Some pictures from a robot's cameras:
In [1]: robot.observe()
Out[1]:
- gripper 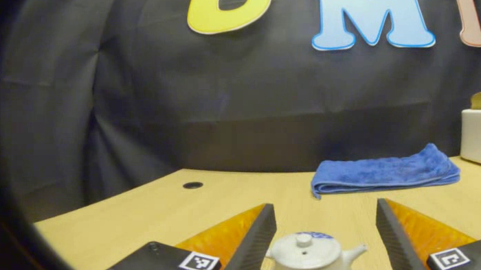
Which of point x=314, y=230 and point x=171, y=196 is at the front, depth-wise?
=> point x=314, y=230
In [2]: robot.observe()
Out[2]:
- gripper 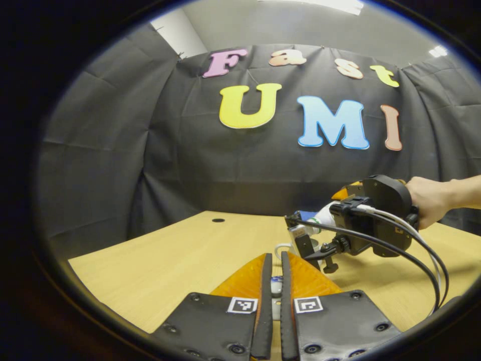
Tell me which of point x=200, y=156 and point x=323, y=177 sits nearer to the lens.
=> point x=323, y=177
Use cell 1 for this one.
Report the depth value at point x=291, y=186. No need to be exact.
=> about 21 inches
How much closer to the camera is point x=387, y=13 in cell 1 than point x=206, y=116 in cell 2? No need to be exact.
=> 16 inches
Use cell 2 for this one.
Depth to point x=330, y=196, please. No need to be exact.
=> about 26 inches
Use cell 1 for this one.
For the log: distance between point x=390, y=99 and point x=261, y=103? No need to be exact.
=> about 14 inches
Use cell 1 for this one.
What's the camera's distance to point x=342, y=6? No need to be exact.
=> about 19 inches
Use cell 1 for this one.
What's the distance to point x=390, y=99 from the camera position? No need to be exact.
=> about 19 inches
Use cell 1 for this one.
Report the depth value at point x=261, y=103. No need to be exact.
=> about 24 inches
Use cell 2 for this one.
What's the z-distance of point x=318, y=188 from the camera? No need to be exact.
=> about 27 inches
